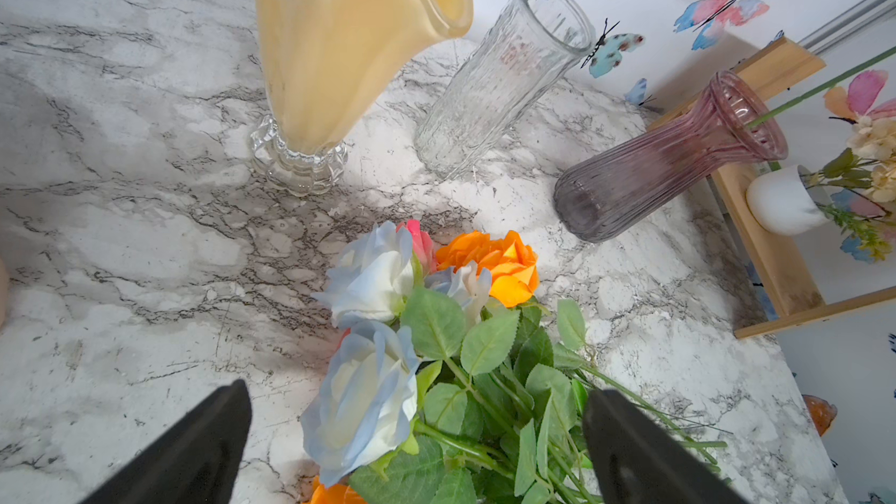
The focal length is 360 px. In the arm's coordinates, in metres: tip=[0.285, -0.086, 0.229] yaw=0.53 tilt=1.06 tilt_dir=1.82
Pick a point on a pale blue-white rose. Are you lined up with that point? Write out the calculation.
Pale blue-white rose: at (362, 410)
Going straight down, the gripper lands at: (316, 415)
Gap right in the picture: about 0.017 m
Gap up in the picture: about 0.002 m
Picture right, in the arm's axes = (cos(yaw), sin(yaw)) = (cos(0.53), sin(0.53)) = (0.863, 0.506)
Picture up, in the arm's axes = (-sin(yaw), cos(yaw)) = (-0.506, 0.863)
Move = gap right * picture right + gap up * picture up = 0.017 * (0.863, 0.506) + 0.002 * (-0.506, 0.863) = (0.014, 0.010) m
Target = tip + move = (0.285, -0.086) + (0.014, 0.010) = (0.299, -0.076) m
Distance to move = sqrt(0.014^2 + 0.010^2) = 0.017 m
Lined up (within 0.02 m)? 0.017 < 0.02, so yes
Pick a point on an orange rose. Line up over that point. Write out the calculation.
Orange rose: at (508, 257)
Going straight down, the gripper lands at: (316, 415)
Gap right in the picture: about 0.143 m
Gap up in the picture: about 0.105 m
Picture right, in the arm's axes = (cos(yaw), sin(yaw)) = (cos(0.53), sin(0.53)) = (0.863, 0.506)
Picture up, in the arm's axes = (-sin(yaw), cos(yaw)) = (-0.506, 0.863)
Move = gap right * picture right + gap up * picture up = 0.143 * (0.863, 0.506) + 0.105 * (-0.506, 0.863) = (0.070, 0.163) m
Target = tip + move = (0.285, -0.086) + (0.070, 0.163) = (0.355, 0.077) m
Distance to move = sqrt(0.070^2 + 0.163^2) = 0.177 m
Already lined up (within 0.02 m)? 0.177 >= 0.02, so no
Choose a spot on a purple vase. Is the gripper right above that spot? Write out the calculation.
Purple vase: at (629, 179)
Going straight down, the gripper lands at: (316, 415)
Gap right in the picture: about 0.315 m
Gap up in the picture: about 0.215 m
Picture right, in the arm's axes = (cos(yaw), sin(yaw)) = (cos(0.53), sin(0.53)) = (0.863, 0.506)
Picture up, in the arm's axes = (-sin(yaw), cos(yaw)) = (-0.506, 0.863)
Move = gap right * picture right + gap up * picture up = 0.315 * (0.863, 0.506) + 0.215 * (-0.506, 0.863) = (0.163, 0.345) m
Target = tip + move = (0.285, -0.086) + (0.163, 0.345) = (0.448, 0.259) m
Distance to move = sqrt(0.163^2 + 0.345^2) = 0.382 m
Lined up (within 0.02 m)? 0.382 >= 0.02, so no
